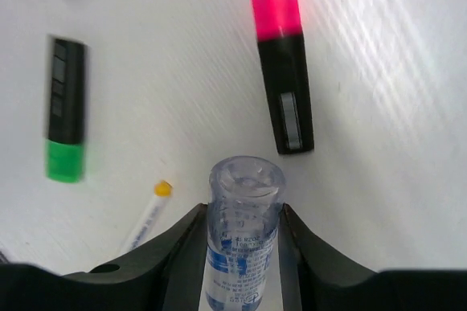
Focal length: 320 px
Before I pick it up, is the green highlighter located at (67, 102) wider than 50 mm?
Nope.
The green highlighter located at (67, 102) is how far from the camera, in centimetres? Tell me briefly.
The estimated depth of the green highlighter located at (67, 102) from the camera is 22.2 cm.
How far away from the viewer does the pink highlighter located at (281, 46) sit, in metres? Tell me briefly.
The camera is separated from the pink highlighter located at (281, 46) by 0.180 m.
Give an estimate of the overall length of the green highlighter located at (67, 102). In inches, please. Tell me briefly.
Lengthwise, the green highlighter located at (67, 102) comes in at around 4.1 in.
